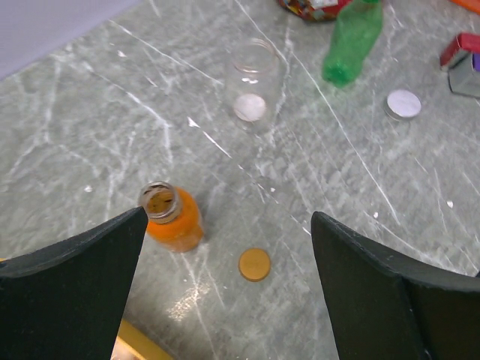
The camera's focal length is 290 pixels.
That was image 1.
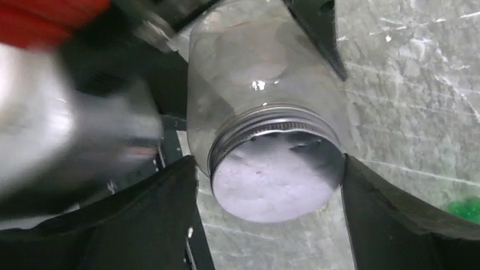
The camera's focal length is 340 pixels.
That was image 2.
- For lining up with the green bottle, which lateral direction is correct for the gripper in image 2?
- right
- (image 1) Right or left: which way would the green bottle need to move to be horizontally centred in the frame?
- left
